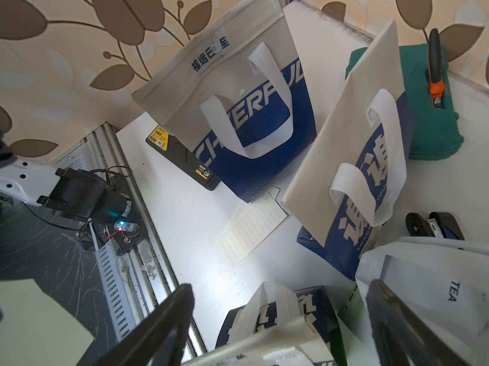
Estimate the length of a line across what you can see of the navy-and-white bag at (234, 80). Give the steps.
Real size ≈ 25.0 cm
Opposite edges: (193, 37), (301, 151)
Size in the image = √((301 - 193)² + (151 - 37)²) = 157 px
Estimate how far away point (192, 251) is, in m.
0.414
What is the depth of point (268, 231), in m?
0.396
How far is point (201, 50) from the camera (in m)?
0.227
